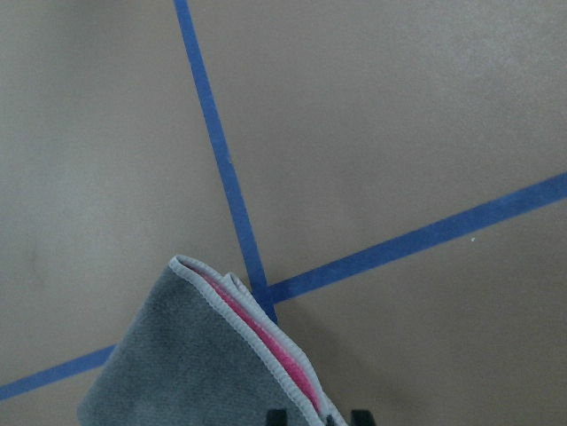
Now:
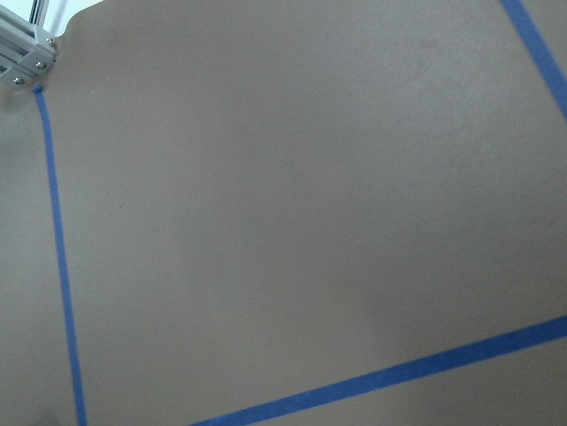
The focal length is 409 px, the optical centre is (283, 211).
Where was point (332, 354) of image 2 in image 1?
[466, 184]
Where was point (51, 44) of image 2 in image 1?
out of view
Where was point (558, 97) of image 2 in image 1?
out of view
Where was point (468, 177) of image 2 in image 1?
out of view
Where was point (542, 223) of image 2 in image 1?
out of view
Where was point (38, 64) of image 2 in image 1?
out of view
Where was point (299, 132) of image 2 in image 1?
out of view
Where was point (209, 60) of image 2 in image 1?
out of view
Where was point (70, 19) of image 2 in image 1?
out of view
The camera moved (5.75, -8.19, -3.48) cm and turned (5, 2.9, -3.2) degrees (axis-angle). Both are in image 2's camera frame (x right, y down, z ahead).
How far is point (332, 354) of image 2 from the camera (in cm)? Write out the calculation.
Same point in image 1: (466, 184)
Lens distortion: small
Corrected for the turn = (466, 184) rotated by (-5, -2.9, 3.2) degrees = (442, 229)
Parallax in y = 229 - 354 = -125 px
Pixels from centre = 229 - 211 = 18 px
Depth = (focal length * move down - pixels from centre * move ahead) / parallax = (409 * (-8.19) - 18 * (-3.48)) / (-125) = (-3349.71 - (-62.64)) / (-125) = -3287.07 / (-125) = 26.3 cm
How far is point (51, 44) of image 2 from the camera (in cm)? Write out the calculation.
Same point in image 1: out of view, so can't triangulate
Depth by eye ≈ 42.6 cm
